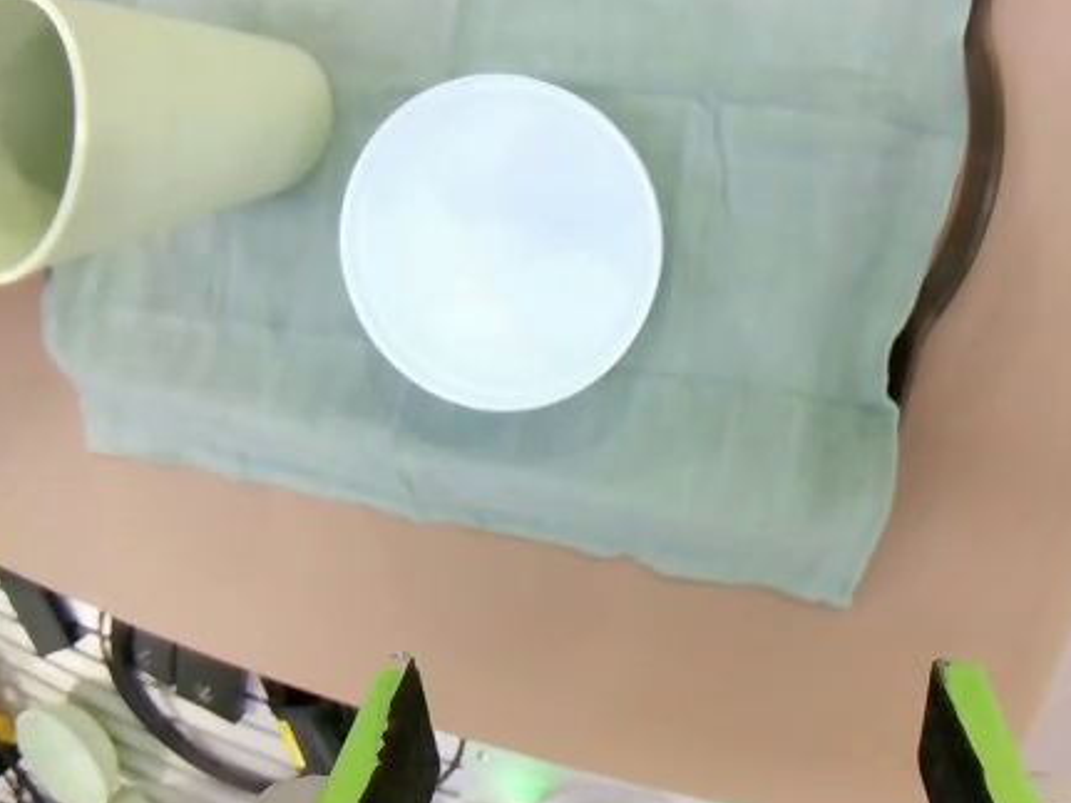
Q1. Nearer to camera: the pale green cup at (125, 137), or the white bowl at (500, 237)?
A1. pale green cup

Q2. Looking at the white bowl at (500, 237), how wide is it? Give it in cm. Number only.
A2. 12.3

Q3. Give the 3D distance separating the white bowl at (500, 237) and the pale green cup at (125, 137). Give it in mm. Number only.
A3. 152

